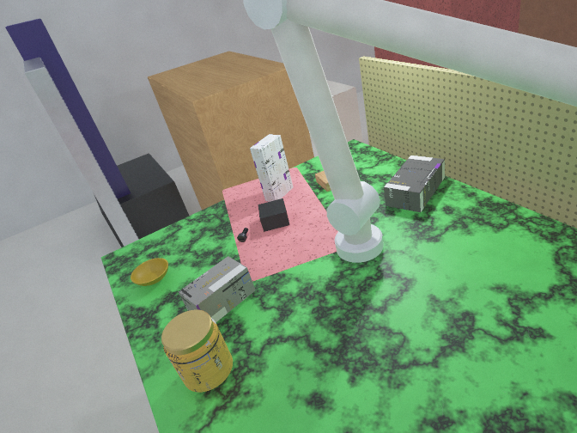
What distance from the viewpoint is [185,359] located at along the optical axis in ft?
2.093

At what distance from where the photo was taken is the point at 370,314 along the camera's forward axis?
2.438 feet

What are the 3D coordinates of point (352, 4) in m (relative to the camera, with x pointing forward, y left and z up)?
(0.577, -0.092, 0.304)

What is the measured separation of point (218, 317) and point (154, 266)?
272mm

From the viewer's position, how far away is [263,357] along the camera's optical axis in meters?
0.720

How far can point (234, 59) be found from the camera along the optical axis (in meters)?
2.325

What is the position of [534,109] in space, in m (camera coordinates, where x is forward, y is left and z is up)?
(0.840, -0.531, 0.231)

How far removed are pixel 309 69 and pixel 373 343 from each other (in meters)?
0.483

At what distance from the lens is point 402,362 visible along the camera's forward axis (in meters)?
0.646

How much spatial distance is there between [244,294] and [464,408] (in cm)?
45.9

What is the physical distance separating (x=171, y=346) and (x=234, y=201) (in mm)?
614

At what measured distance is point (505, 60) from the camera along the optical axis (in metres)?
0.480

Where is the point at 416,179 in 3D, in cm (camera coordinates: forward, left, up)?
(98.1, -31.4, 9.2)

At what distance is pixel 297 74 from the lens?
2.301 ft

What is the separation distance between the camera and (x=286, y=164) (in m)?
1.148

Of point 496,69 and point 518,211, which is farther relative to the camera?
point 518,211

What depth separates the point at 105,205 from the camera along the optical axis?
235.7 cm

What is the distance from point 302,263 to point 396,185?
0.303 m

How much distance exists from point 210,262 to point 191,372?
358 millimetres
